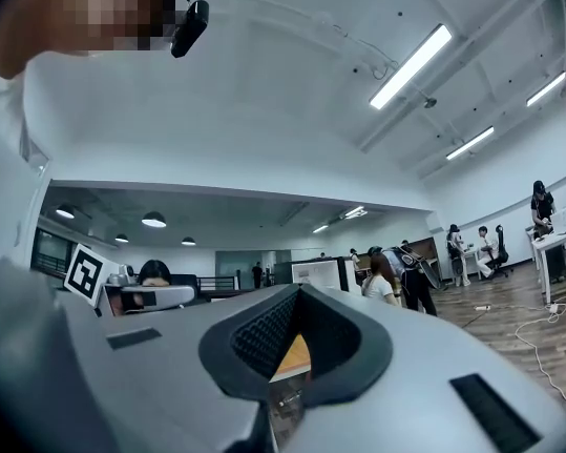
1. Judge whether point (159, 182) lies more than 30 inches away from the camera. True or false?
True.
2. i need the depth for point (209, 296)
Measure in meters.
Point (209, 296) sits 1.239 meters from the camera.
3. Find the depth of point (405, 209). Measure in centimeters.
Point (405, 209) sits 303.7 centimeters from the camera.
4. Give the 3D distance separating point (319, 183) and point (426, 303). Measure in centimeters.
The straight-line distance between point (319, 183) and point (426, 303) is 219.2 centimeters.
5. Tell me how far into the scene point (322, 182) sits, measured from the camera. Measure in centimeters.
The estimated depth of point (322, 182) from the camera is 230.8 centimeters.
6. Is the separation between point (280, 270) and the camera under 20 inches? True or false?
False.
